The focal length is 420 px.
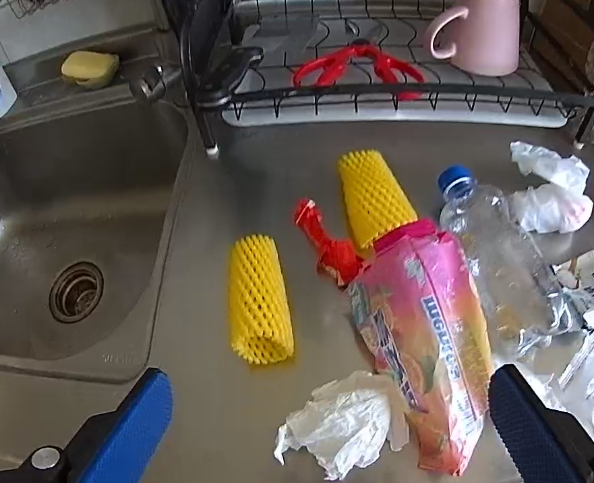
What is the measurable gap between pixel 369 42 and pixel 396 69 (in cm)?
4.9

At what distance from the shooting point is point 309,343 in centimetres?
29.0

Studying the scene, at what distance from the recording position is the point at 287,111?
37.9 centimetres

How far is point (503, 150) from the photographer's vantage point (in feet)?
1.248

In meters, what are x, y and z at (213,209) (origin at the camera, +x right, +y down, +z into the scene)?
(-0.076, -0.029, 0.371)

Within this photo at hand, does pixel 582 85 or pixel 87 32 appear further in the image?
pixel 87 32

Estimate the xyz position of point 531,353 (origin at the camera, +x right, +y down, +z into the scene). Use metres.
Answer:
(0.171, 0.082, 0.262)

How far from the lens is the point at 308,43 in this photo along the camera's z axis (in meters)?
0.452

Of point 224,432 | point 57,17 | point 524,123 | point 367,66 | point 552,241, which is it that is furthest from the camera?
point 57,17

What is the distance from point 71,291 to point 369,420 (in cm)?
57.0

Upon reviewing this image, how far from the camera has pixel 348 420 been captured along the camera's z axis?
0.221 meters

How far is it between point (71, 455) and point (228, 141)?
0.382 meters

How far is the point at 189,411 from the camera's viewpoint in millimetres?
268

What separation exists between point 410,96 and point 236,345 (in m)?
0.270

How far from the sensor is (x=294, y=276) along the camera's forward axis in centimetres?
32.3

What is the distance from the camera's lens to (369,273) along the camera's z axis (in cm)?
27.3

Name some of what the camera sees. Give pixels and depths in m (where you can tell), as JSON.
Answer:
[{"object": "sink", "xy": [23, 255], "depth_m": 0.656}, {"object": "dish rack", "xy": [388, 93]}, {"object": "pink snack bag", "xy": [428, 329], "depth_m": 0.230}, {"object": "pink mug", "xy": [482, 25], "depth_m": 0.354}, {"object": "red wrapper", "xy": [330, 245], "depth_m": 0.305}, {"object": "crumpled white tissue", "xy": [340, 423], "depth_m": 0.220}]
